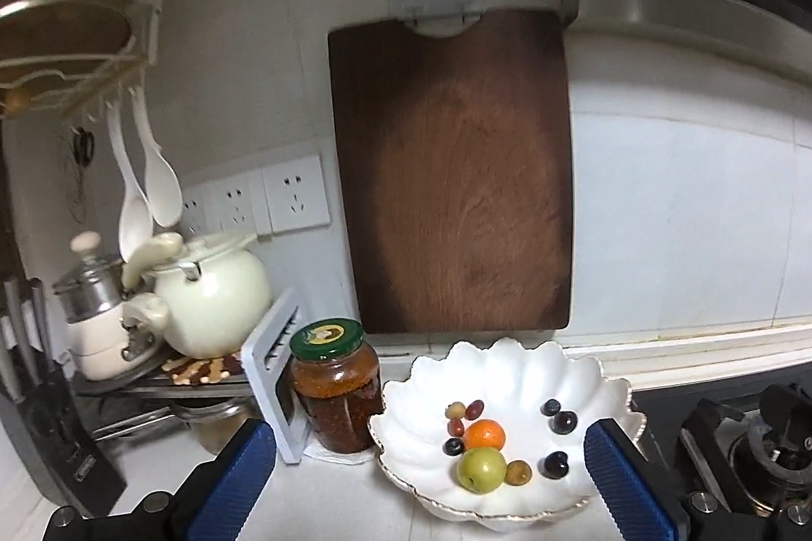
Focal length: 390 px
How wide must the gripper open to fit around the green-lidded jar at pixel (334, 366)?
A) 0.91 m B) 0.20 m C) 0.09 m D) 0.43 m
C)
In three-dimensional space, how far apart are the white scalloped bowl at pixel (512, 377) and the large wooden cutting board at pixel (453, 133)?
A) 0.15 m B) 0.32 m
B)
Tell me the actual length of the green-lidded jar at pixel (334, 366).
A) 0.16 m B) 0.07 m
A)
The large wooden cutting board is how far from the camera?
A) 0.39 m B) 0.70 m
A)
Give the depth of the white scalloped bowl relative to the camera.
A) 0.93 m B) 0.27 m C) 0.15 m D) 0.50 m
D)
